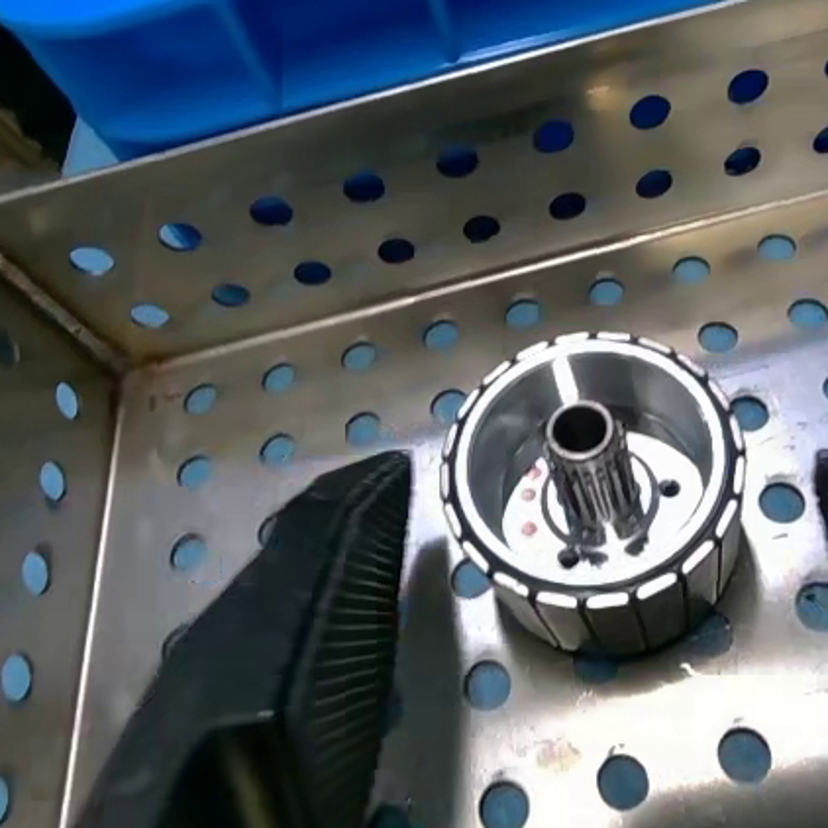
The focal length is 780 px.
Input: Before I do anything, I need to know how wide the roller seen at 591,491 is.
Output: 3.3 centimeters
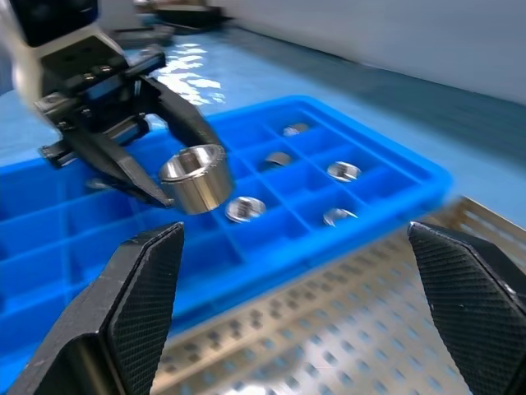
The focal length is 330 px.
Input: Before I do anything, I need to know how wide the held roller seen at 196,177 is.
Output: 3.2 centimeters
